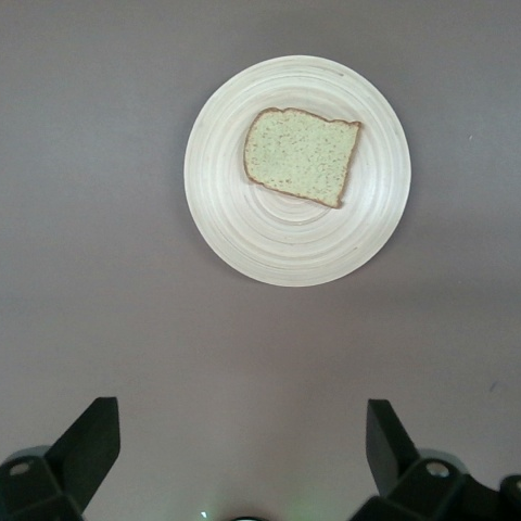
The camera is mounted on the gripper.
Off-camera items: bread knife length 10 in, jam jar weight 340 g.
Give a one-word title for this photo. Bread
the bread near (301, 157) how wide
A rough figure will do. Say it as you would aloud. fourteen centimetres
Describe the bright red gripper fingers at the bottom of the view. They're black, not red.
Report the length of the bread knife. 10 in
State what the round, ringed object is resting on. a grey surface
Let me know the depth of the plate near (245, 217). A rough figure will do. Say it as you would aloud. sixty centimetres
